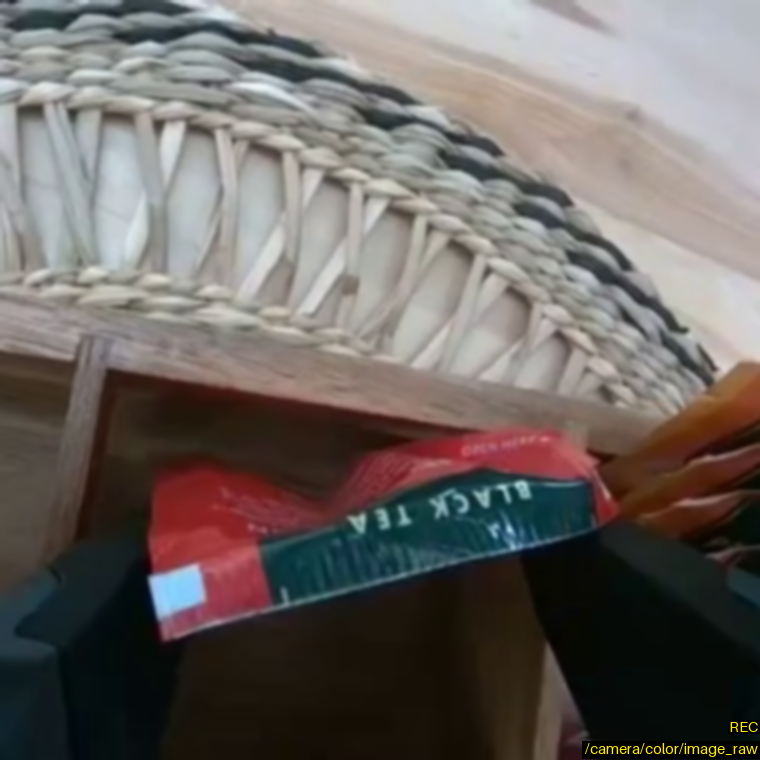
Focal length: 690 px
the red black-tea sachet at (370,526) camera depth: 72 millimeters.
